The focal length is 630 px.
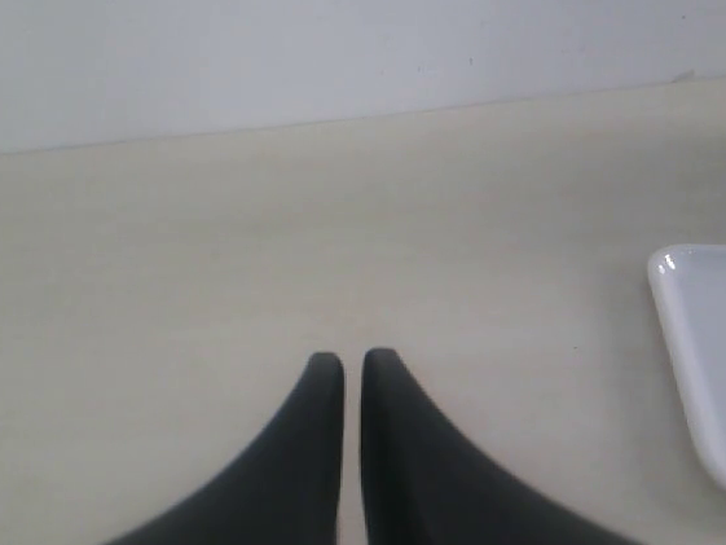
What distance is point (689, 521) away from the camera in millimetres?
289

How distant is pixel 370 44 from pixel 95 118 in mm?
295

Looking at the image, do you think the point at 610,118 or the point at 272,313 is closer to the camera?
the point at 272,313

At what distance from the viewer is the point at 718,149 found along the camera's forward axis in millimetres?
550

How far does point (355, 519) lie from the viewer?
0.312 meters

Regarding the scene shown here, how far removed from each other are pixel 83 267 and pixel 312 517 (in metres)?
0.479

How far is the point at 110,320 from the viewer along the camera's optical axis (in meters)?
0.438

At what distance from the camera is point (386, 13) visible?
1.996ft

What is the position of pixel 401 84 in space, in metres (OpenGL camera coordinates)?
(0.040, 0.191, -0.646)

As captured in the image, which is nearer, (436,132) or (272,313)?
(272,313)

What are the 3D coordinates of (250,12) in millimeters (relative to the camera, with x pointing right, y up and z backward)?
(-108, 248, -604)

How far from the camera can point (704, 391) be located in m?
0.341

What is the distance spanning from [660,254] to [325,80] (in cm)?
36.6

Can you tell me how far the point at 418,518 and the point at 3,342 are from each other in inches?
17.47

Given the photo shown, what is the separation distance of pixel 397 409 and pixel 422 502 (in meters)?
0.027

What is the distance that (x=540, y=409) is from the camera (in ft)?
1.137

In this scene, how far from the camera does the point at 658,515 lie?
29.2cm

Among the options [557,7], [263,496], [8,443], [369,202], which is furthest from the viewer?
[557,7]

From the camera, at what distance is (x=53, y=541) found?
30.6 centimetres

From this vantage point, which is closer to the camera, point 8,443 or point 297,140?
point 8,443

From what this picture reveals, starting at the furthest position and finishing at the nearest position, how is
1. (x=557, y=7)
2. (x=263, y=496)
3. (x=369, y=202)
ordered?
(x=557, y=7) → (x=369, y=202) → (x=263, y=496)

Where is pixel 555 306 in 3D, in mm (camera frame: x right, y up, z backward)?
(123, -21, -410)

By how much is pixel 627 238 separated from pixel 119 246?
0.388 metres
